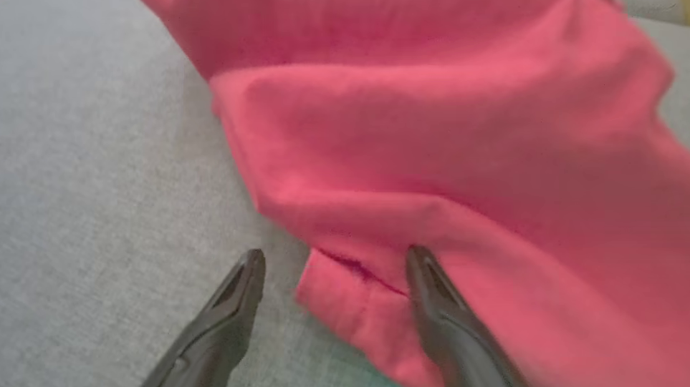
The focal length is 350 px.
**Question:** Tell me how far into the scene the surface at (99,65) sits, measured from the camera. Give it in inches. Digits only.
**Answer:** 8.3

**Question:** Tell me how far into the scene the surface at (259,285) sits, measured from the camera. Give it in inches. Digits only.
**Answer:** 3.8

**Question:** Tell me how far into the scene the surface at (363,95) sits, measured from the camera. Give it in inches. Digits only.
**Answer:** 3.7

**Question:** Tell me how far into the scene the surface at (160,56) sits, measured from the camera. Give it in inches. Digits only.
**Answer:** 8.4

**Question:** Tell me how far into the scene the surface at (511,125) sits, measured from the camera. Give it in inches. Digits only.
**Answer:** 3.4

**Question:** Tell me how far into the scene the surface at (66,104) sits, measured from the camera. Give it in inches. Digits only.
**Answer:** 7.2

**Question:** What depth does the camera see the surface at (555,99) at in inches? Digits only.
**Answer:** 3.3

